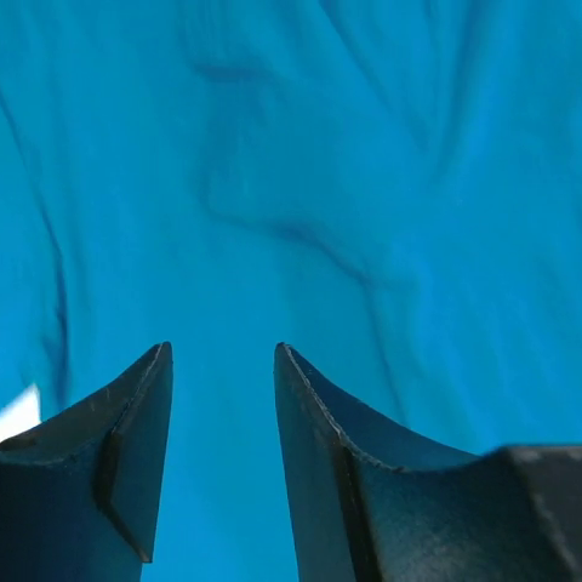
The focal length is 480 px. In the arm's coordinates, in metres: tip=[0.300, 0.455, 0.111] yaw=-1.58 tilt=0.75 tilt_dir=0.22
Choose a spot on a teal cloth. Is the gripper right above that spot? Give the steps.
Teal cloth: pixel (290, 158)
Spot straight below the gripper: (263, 306)
Gap right in the picture ≈ 0.012 m
Gap up in the picture ≈ 0.072 m
Picture right, in the arm's axes = (cos(yaw), sin(yaw)) = (cos(-1.58), sin(-1.58)) = (-0.009, -1.000)
Picture up, in the arm's axes = (-sin(yaw), cos(yaw)) = (1.000, -0.009)
Move = gap right × picture right + gap up × picture up = 0.012 × (-0.009, -1.000) + 0.072 × (1.000, -0.009) = (0.072, -0.013) m
Goal = tip + move = (0.300, 0.455) + (0.072, -0.013) = (0.372, 0.442) m
Length of the move = √(0.072² + (-0.013)²) = 0.073 m
Lined up (within 0.02 m)? 0.073 ≥ 0.02, so no
